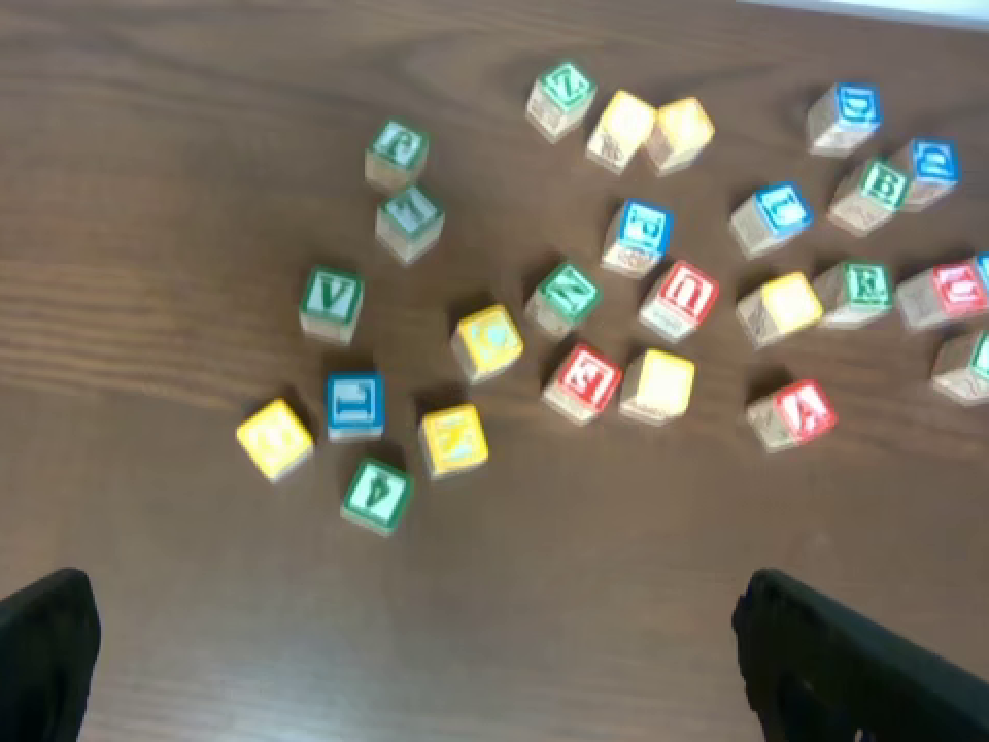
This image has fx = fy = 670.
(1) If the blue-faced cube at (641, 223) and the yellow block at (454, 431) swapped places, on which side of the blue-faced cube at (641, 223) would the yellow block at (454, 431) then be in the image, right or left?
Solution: right
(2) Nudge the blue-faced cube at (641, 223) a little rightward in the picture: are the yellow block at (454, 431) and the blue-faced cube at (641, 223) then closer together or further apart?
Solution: further apart
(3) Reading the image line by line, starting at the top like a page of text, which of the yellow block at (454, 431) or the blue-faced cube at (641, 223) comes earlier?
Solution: the blue-faced cube
